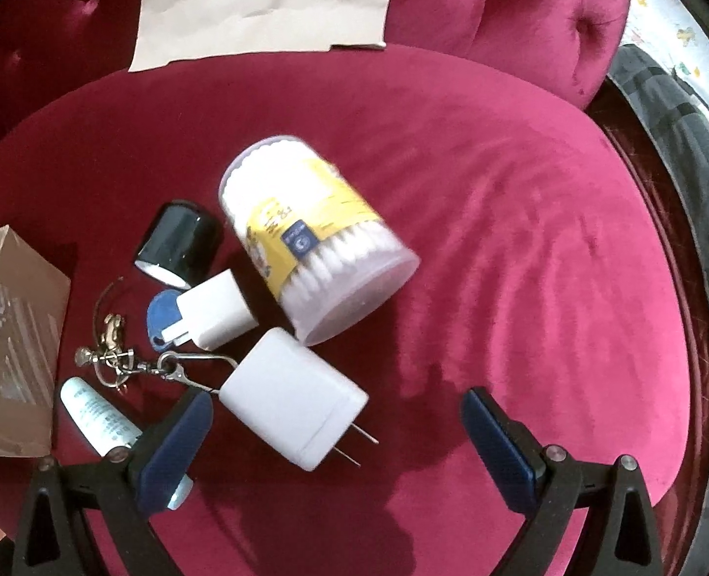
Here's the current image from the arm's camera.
- camera distance difference the keychain located at (114,348) vs the white tube located at (97,415): 0.026 metres.
- the blue key fob located at (160,316) distance from lens: 0.137 metres.
- depth to the large white plug adapter located at (292,397): 0.112 metres.
- the smaller white charger located at (216,316) distance from lens: 0.121 metres.
- depth margin the surface at (571,265) over the black cylinder located at (179,243): 0.069 metres.
- the surface at (90,402) distance to camera: 0.099 metres.
- the cotton swab tub located at (315,235) range from camera: 0.107 metres.
- true distance the smaller white charger located at (216,316) to the keychain located at (114,348): 0.073 metres.
